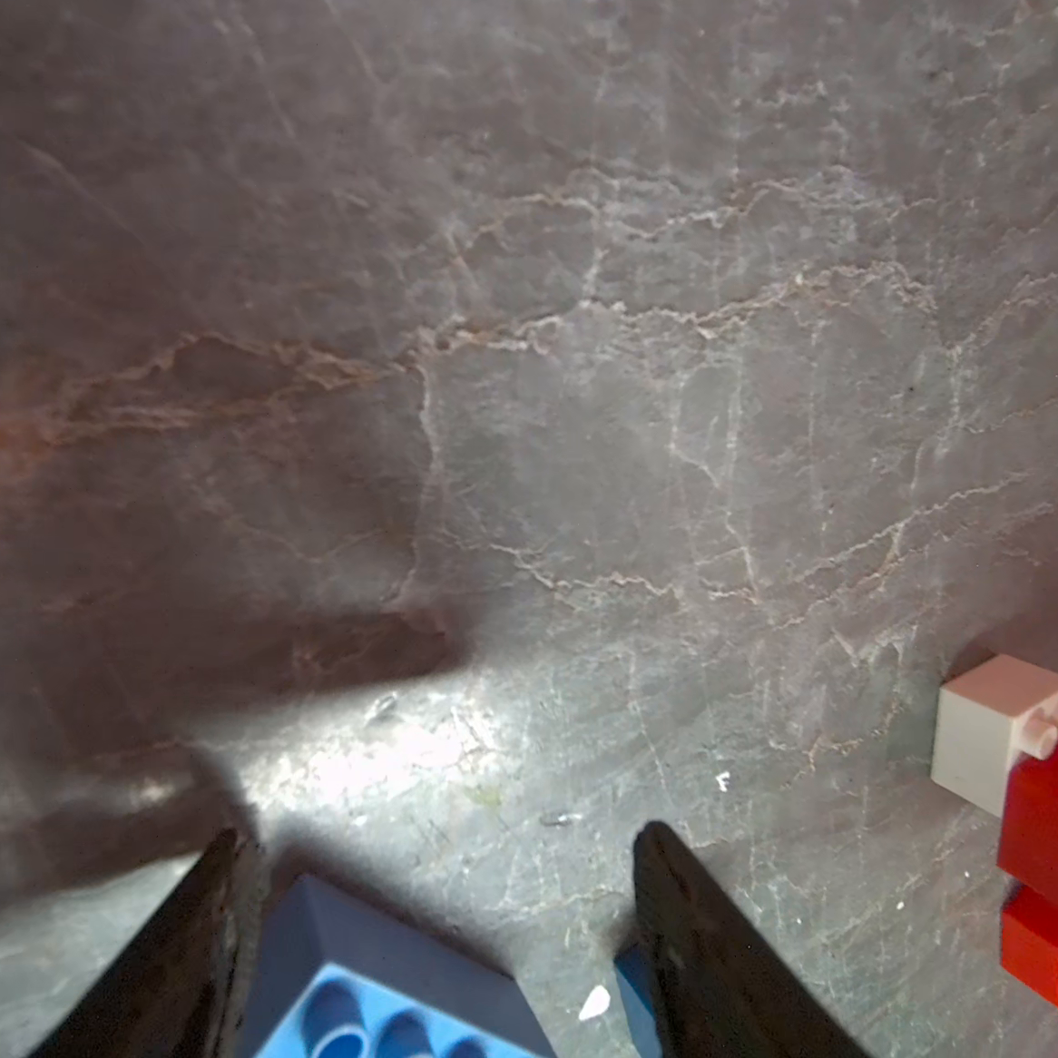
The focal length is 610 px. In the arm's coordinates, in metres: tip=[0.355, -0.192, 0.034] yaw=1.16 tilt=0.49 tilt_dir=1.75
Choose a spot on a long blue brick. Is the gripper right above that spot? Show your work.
Long blue brick: pixel (382, 988)
Where the gripper would land: (399, 779)
Gap right in the image ~ -0.010 m
Gap up in the image ~ -0.023 m
Image right, in the arm's axes = (cos(yaw), sin(yaw)) = (cos(1.16), sin(1.16)) = (0.399, 0.917)
Image up, in the arm's axes = (-sin(yaw), cos(yaw)) = (-0.917, 0.399)
Move = gap right * image right + gap up * image up = -0.010 * (0.399, 0.917) + (-0.023) * (-0.917, 0.399) = (0.017, -0.018) m
New position = tip + move = (0.355, -0.192) + (0.017, -0.018) = (0.372, -0.210) m
Length of the move = sqrt(0.017**2 + (-0.018)**2) = 0.025 m
Lined up (within 0.02 m)? 0.025 >= 0.02, so no
